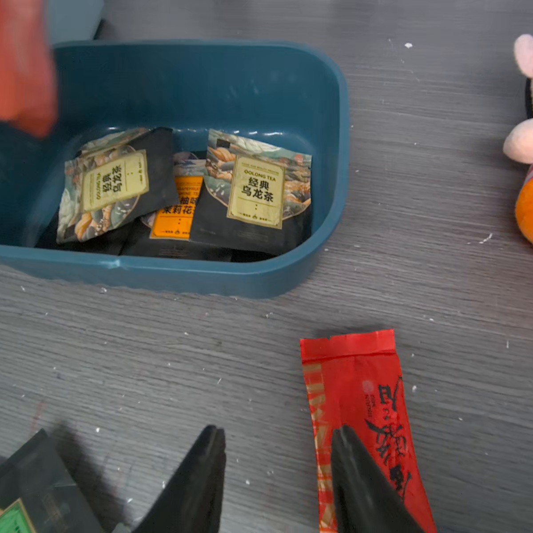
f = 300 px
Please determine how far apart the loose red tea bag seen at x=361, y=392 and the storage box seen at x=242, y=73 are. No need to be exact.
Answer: Around 214 millimetres.
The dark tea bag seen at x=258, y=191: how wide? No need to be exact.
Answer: Around 71 millimetres.
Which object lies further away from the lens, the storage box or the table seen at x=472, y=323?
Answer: The storage box.
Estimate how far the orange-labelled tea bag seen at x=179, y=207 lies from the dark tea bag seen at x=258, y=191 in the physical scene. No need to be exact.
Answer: Around 53 millimetres.
